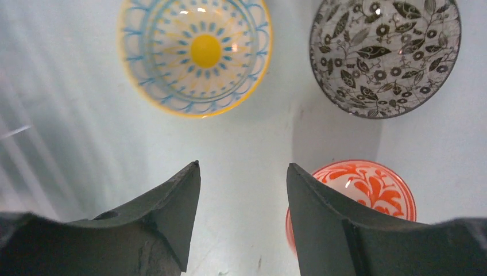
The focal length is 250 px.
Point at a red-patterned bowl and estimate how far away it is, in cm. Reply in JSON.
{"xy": [360, 178], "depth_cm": 22.7}
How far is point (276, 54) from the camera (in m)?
0.248
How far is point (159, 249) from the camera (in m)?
0.076
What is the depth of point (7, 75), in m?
0.254
